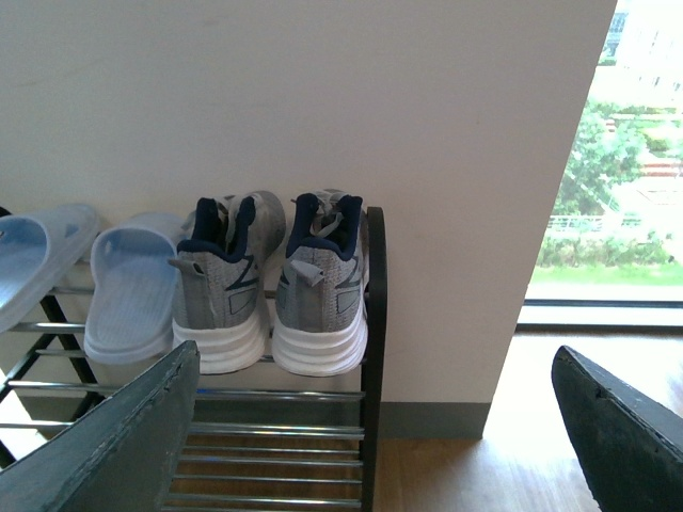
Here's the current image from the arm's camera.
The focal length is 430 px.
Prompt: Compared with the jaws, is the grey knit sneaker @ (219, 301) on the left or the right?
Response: left

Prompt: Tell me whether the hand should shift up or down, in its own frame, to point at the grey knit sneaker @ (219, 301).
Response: down

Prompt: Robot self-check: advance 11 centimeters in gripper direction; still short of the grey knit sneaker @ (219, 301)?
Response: yes

